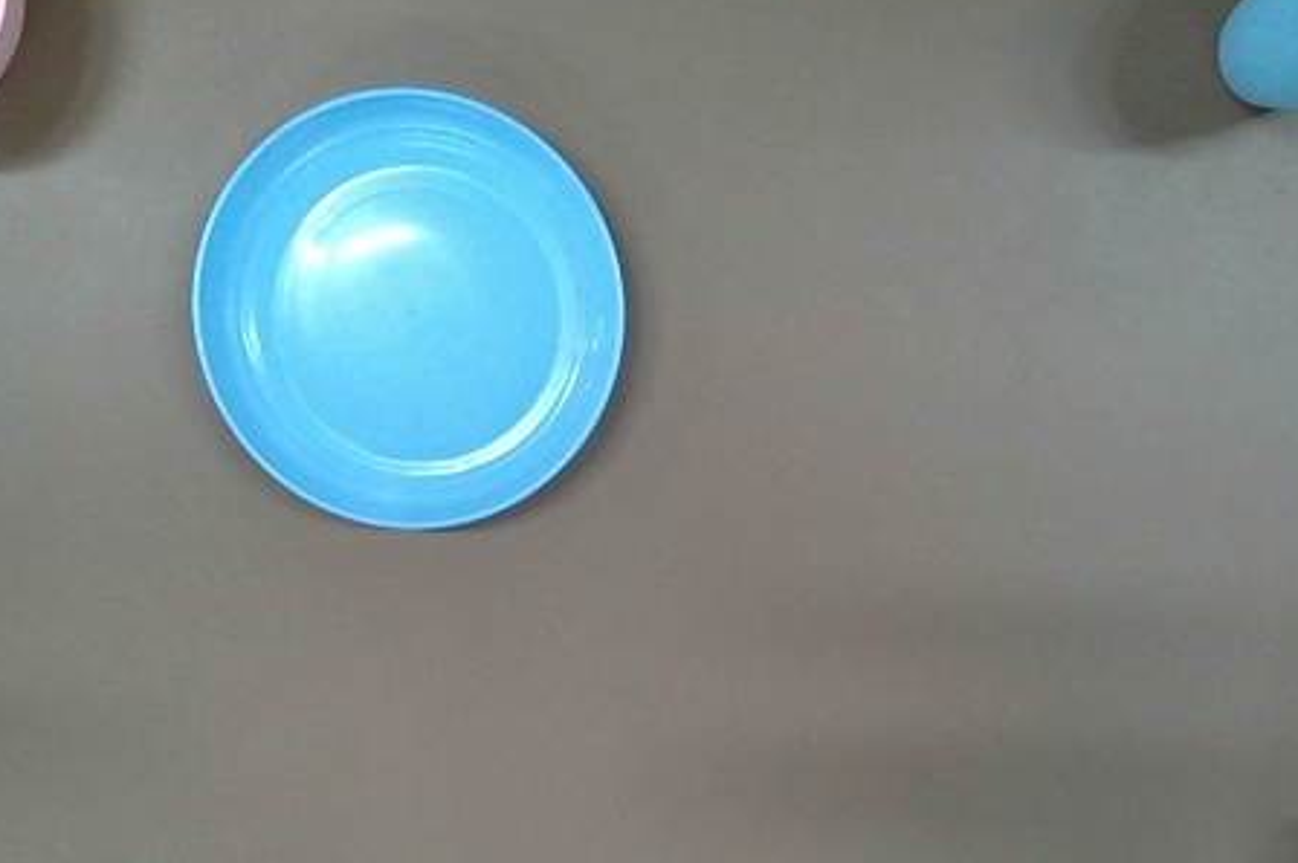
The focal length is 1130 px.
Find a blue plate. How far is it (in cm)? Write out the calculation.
Location: (409, 305)
Opposite edges: (409, 88), (409, 528)
Size in pixels = 528 - 88 = 440 px
Actual size: about 20.0 cm
Depth = focal length * actual size / size in pixels = 1130 * 20.0 / 440 = 51.4 cm
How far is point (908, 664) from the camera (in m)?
0.570
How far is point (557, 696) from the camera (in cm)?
57.2
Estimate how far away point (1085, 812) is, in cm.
58.6
